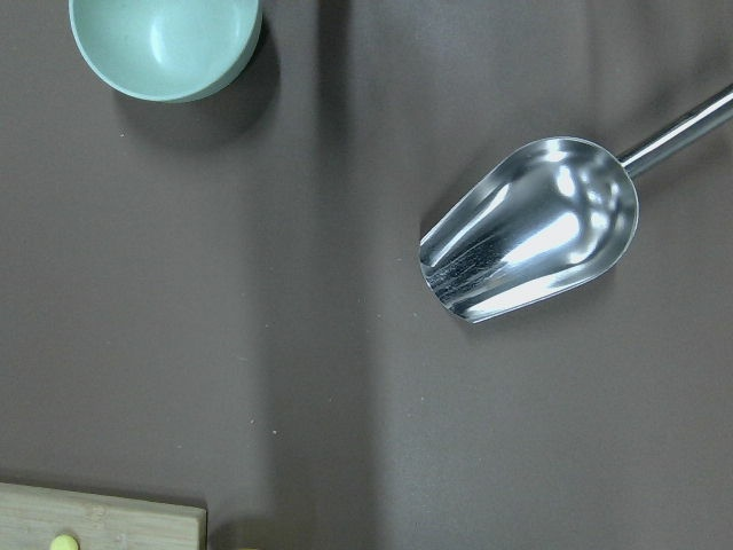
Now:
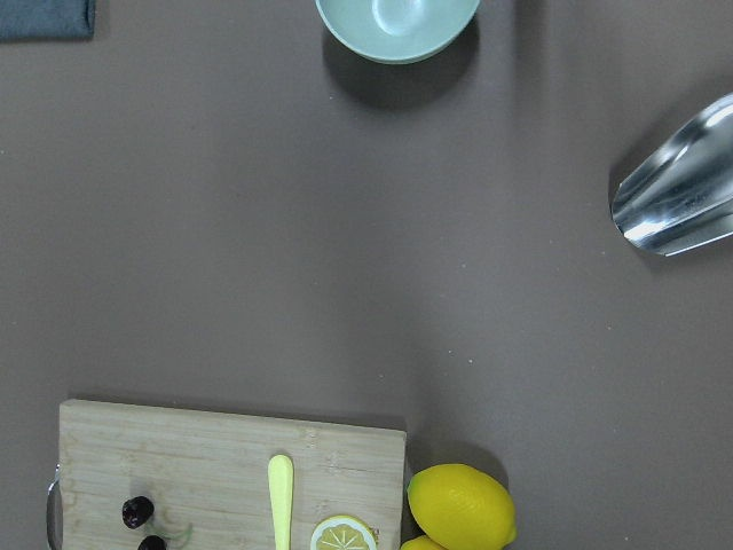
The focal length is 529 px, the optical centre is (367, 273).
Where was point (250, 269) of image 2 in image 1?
[38, 325]
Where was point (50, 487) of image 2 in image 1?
out of view
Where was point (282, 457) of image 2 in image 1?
[66, 538]
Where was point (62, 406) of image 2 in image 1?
out of view
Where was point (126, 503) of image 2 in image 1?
out of view
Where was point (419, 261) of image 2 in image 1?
[219, 319]
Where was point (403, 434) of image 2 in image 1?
[199, 513]
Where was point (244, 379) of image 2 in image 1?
[34, 447]
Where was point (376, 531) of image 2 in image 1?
out of view
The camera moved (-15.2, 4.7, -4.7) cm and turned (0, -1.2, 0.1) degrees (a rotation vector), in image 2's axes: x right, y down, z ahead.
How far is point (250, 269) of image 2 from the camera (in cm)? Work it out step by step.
Match in image 1: (38, 325)
Lens distortion: small
Corrected for the turn = (38, 325) rotated by (0, 1.2, -0.1) degrees = (53, 325)
Disparity in x = 53 - 250 = -197 px
Pixels from centre = 53 - 367 = -314 px
Depth = (focal length × move right - pixels from centre × move ahead) / disparity = (529 × (-15.2) - (-314) × (-4.7)) / (-197) = (-8040.8 - 1475.8) / (-197) = -9516.6 / (-197) = 48.3 cm
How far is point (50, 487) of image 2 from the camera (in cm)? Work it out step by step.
Match in image 1: out of view, so can't triangulate
Depth ≈ 52.1 cm
